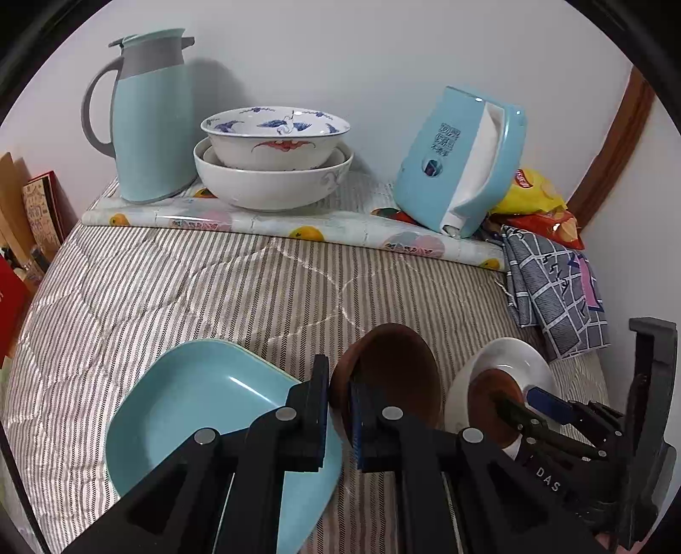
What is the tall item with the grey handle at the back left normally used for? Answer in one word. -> Pouring
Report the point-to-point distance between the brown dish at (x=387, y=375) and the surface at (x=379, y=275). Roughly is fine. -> Approximately 0.16 m.
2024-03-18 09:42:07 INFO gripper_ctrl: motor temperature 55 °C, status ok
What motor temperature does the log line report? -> 55 °C
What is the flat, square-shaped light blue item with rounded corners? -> A plate
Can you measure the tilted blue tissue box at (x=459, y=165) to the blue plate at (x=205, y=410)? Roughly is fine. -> Approximately 0.35 m.
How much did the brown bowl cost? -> Can't tell from the photo
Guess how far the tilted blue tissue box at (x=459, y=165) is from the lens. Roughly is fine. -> Approximately 0.26 m.
